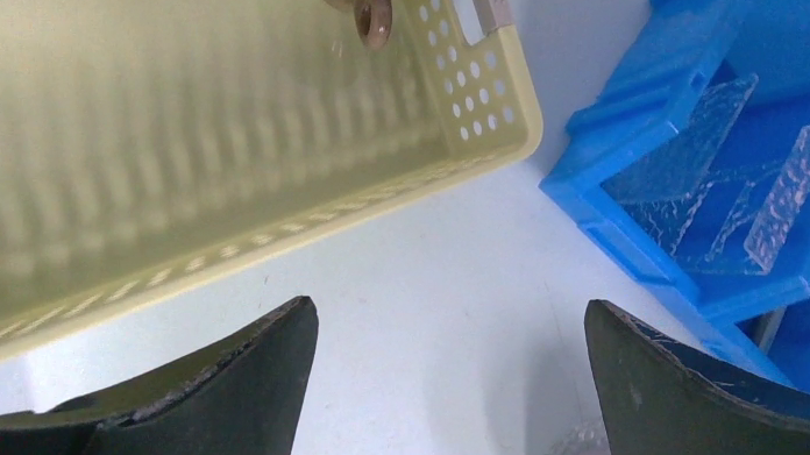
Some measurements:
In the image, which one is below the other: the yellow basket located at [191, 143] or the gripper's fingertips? The gripper's fingertips
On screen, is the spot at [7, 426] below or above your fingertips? Below
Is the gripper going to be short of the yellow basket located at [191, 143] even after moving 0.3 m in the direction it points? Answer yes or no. No
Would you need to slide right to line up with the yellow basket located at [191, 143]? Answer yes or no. No
